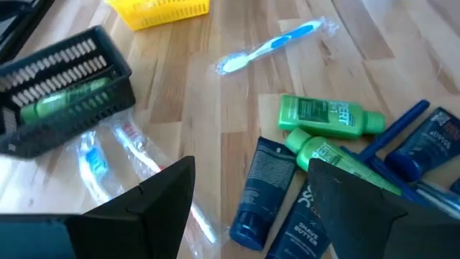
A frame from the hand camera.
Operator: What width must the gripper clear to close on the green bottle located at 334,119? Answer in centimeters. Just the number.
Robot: 3.5
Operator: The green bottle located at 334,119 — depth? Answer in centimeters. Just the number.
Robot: 22.0
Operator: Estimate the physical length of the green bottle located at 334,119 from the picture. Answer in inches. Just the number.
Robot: 3.9
